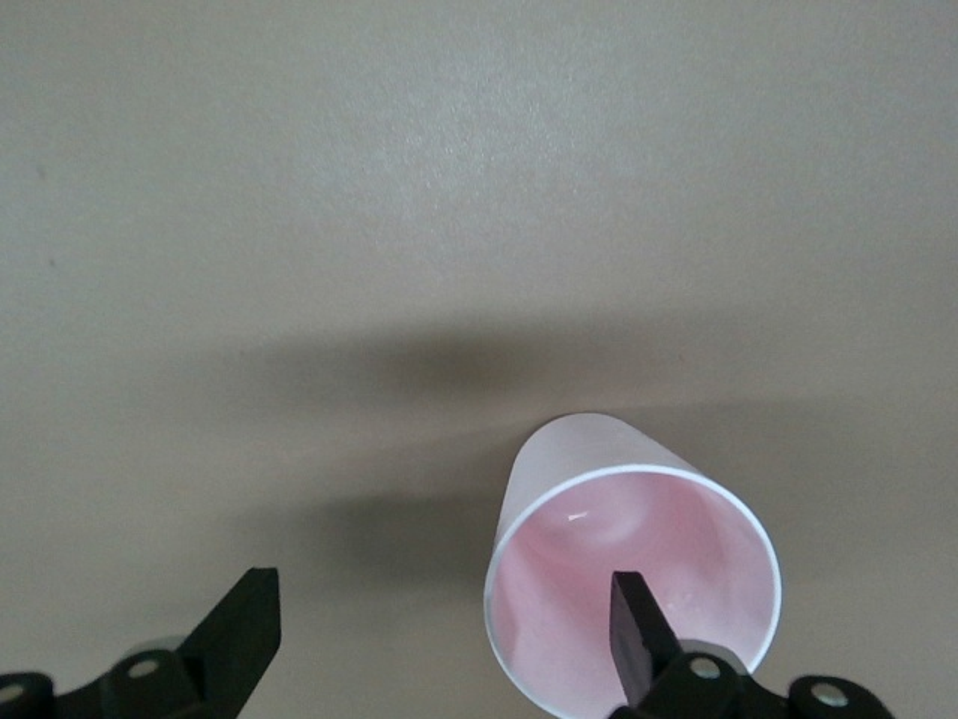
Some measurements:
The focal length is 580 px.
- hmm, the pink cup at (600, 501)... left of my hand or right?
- right
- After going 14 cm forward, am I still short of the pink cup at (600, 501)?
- no
